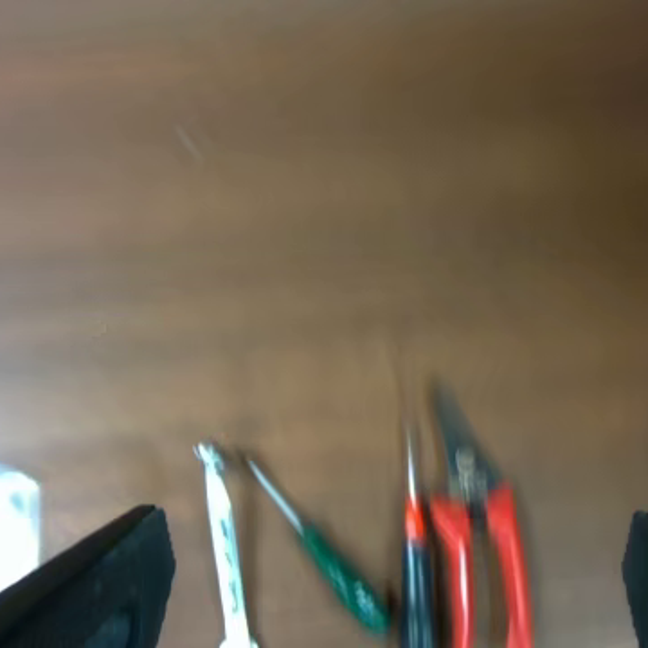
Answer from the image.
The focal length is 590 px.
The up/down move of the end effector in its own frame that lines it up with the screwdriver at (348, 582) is 20 centimeters down.
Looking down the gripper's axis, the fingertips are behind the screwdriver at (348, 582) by 17 centimeters.
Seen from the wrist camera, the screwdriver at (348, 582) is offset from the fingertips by 3 centimeters left.
